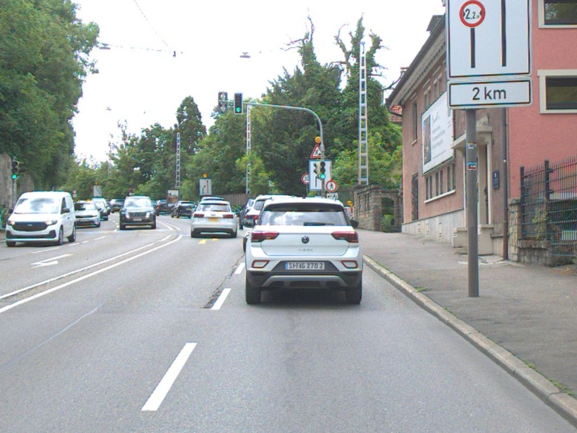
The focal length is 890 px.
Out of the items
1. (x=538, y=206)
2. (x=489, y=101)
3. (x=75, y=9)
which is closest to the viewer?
(x=489, y=101)

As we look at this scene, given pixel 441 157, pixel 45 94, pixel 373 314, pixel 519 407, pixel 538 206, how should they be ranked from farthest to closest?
pixel 45 94 → pixel 441 157 → pixel 538 206 → pixel 373 314 → pixel 519 407

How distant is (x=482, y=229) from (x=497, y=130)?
2980 mm

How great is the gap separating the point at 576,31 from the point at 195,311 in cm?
1221

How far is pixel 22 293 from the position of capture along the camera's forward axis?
1469 cm

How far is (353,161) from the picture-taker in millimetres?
49390

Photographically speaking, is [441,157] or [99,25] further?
[99,25]

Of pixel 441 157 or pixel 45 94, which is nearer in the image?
pixel 441 157

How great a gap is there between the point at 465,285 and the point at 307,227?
3.65 metres

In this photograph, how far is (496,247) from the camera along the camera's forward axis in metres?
21.6

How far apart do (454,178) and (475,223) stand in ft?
9.75

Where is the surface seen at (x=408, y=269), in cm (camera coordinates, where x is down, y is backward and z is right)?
(104, -1812, 246)

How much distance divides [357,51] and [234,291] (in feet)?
139

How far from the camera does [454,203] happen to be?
26986 millimetres

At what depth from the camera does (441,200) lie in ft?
96.0

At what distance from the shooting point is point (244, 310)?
12633 millimetres

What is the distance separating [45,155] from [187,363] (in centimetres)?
4004

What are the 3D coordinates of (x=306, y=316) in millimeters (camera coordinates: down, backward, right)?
(1276, -11867, 239)

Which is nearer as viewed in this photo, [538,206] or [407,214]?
[538,206]

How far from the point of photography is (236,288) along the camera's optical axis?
15633 millimetres

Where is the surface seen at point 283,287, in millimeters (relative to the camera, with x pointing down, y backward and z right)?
(944, -12514, -71)

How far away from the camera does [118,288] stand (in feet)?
50.8

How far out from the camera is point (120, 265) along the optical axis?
20.9m
